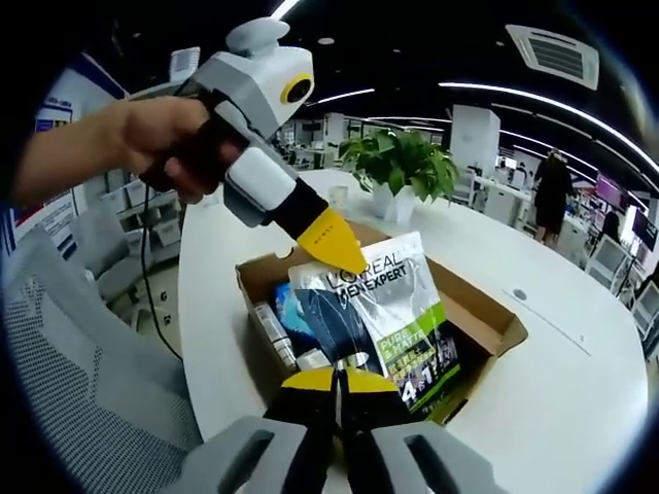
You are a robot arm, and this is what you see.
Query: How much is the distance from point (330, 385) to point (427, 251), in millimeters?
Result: Roughly 498 mm.
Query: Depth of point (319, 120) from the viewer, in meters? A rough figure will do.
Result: Roughly 5.85 m.
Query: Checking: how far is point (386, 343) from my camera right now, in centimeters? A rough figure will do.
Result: Estimated at 14 cm.
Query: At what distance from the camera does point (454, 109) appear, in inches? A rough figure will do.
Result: The camera is 150 in from point (454, 109).
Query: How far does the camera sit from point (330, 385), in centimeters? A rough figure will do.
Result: Point (330, 385) sits about 8 cm away.
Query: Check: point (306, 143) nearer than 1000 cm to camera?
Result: Yes
